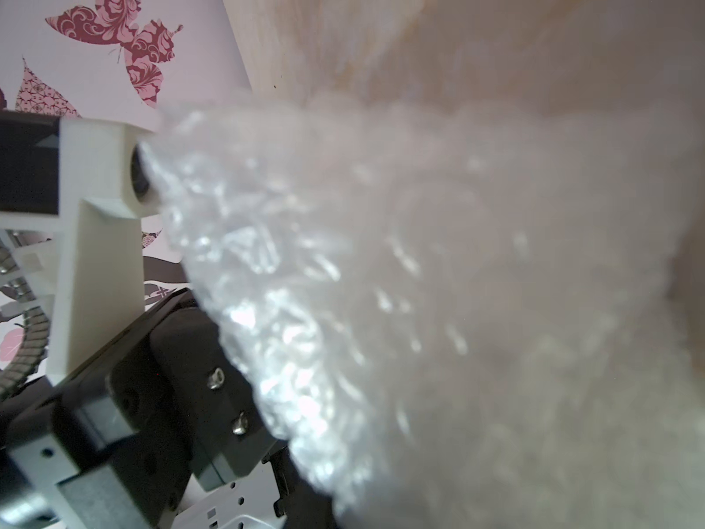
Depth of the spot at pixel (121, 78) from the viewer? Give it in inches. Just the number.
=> 19.2
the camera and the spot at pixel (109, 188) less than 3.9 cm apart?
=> No
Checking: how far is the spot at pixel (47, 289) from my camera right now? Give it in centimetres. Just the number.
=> 10.5
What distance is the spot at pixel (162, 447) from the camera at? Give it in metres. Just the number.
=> 0.102
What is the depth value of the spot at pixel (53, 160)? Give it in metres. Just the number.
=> 0.094
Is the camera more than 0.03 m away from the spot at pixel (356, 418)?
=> Yes
